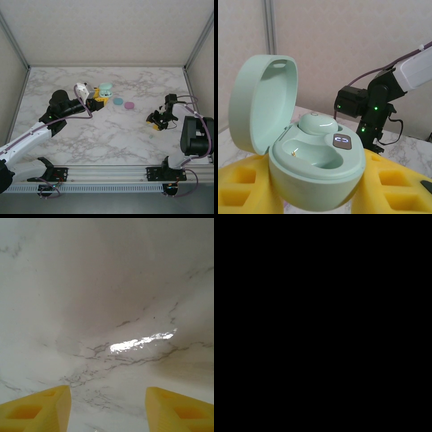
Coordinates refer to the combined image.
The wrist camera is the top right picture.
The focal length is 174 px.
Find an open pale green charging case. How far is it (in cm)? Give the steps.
Location: (308, 165)
Opposite edges: (239, 72), (347, 200)
Size in the image = √((347 − 239)² + (200 − 72)²) = 167 px
Actual size ≈ 5.9 cm
Depth = focal length × actual size ÷ size in the image = 174 × 5.9 ÷ 167 = 6.1 cm
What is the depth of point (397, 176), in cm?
6.5
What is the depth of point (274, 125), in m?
0.09
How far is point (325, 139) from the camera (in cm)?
7.9
